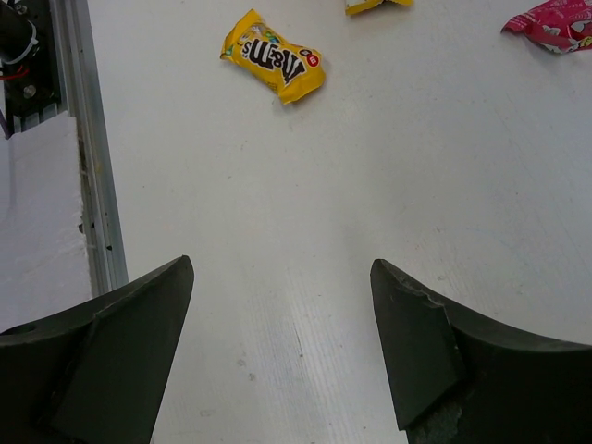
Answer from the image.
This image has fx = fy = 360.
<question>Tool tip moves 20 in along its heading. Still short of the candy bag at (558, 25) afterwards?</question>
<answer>No</answer>
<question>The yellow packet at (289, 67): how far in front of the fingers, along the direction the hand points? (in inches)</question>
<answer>Roughly 10.0 in</answer>
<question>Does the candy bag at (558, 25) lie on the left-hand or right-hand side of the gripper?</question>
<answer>Right</answer>
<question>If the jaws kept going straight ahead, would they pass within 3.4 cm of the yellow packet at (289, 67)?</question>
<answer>No</answer>
